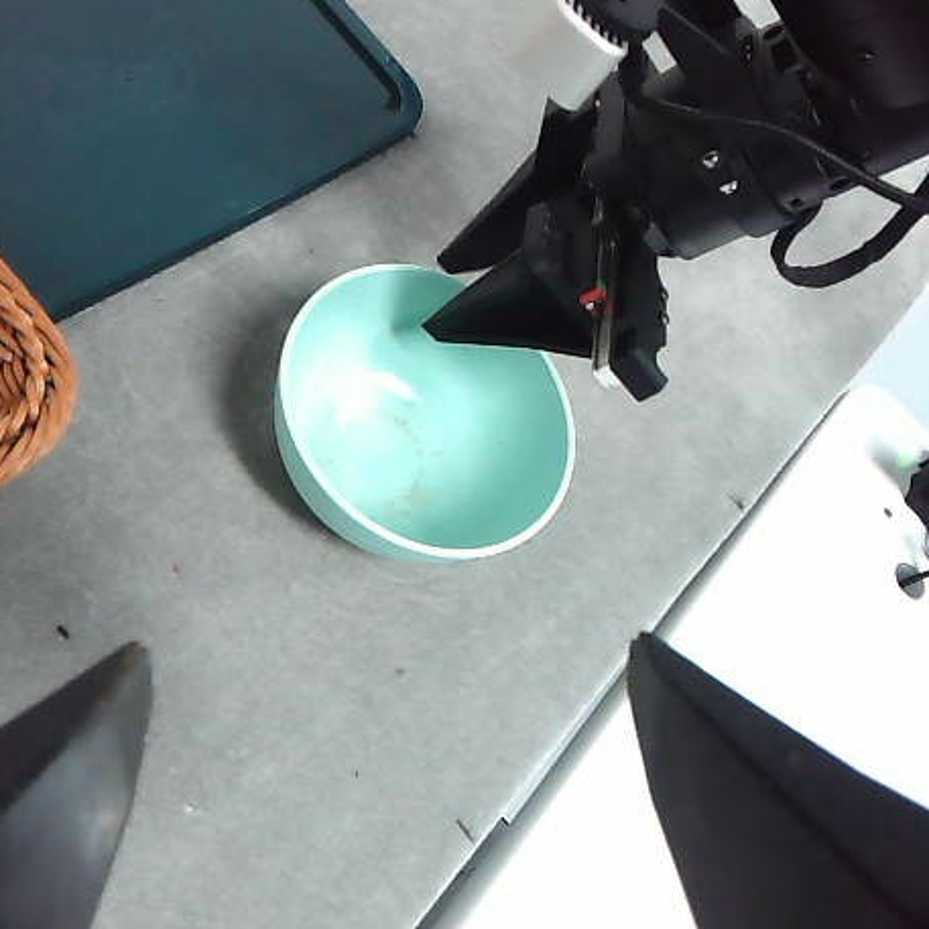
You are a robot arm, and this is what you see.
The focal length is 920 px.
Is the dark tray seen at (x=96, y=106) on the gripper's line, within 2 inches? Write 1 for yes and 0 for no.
0

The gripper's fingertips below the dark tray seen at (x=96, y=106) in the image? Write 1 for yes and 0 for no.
1

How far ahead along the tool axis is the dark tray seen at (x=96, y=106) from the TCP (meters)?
0.319 meters

